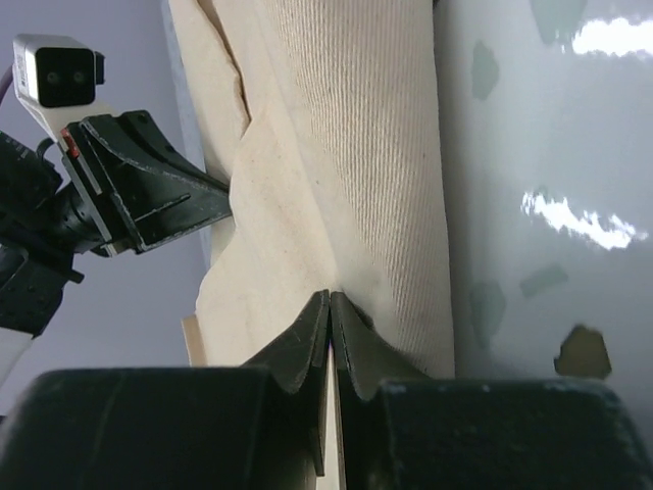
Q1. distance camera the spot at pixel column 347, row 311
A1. 0.119 metres.

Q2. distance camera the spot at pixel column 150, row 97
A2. 0.603 metres.

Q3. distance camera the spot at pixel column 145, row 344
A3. 0.801 metres.

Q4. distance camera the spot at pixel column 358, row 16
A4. 0.094 metres.

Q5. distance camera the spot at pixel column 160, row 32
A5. 0.571 metres.

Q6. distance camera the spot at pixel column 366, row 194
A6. 0.103 metres.

